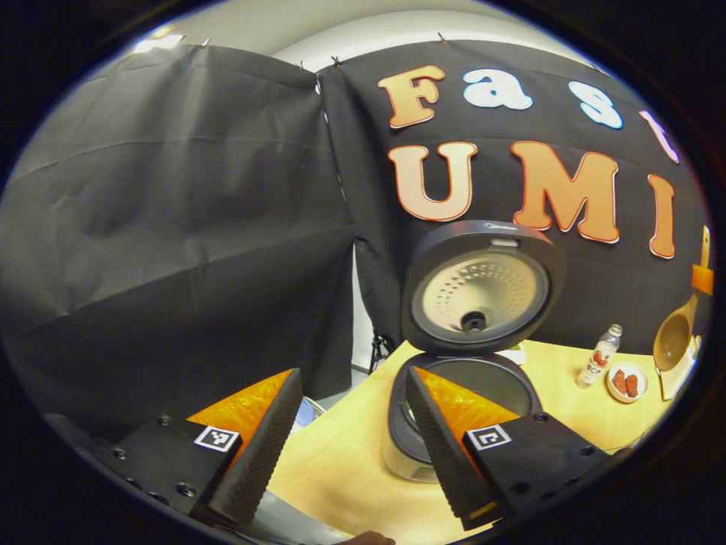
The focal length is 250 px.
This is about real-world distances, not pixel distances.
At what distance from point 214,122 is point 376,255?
2.892ft

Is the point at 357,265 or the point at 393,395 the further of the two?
the point at 357,265

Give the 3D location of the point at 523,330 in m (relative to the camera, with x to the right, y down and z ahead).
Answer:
(0.254, 0.101, 0.309)

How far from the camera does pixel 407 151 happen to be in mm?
779

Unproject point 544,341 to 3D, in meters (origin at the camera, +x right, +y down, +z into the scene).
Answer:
(0.597, 0.248, 0.596)

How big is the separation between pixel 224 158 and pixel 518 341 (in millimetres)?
849

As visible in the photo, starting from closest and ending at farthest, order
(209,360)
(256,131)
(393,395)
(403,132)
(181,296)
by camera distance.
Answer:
(393,395) < (181,296) < (209,360) < (256,131) < (403,132)

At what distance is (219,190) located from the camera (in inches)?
21.21

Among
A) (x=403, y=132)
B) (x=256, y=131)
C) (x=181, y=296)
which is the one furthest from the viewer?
(x=403, y=132)

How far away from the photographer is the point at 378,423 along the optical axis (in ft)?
1.299

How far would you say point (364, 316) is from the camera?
1.225 meters

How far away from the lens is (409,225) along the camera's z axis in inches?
35.68

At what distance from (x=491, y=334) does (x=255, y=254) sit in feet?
2.040

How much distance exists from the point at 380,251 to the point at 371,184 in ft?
1.104

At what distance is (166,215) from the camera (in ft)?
1.372

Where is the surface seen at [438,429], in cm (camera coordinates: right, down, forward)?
(3.4, 7.7, 8.0)

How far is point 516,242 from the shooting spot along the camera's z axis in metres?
0.228

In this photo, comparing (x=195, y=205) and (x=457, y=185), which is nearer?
(x=195, y=205)

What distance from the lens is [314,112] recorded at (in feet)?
2.814

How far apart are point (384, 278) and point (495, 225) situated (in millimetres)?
864

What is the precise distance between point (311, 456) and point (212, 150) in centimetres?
86.1

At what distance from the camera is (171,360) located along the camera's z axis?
0.437 m
